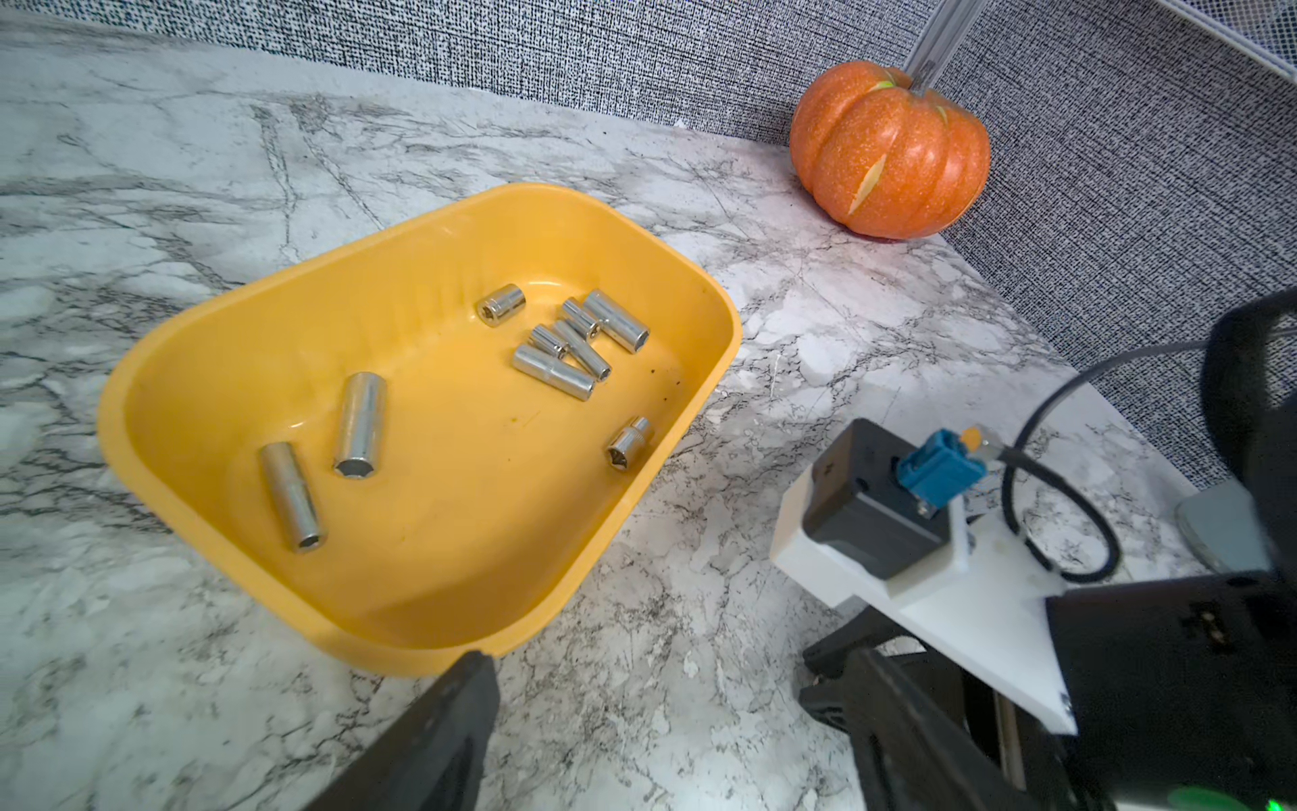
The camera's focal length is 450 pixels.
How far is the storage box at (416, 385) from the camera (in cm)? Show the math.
Physical size ~ 15.7 cm
Opposite edges: (275, 274), (612, 539)
Size in the image = sqrt((612 - 275)**2 + (539 - 274)**2) = 429 px
Depth = focal length * physical size / size in the image = 450 * 15.7 / 429 = 16.5 cm
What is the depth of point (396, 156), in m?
0.331
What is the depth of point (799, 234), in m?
0.476
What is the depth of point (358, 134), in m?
0.332
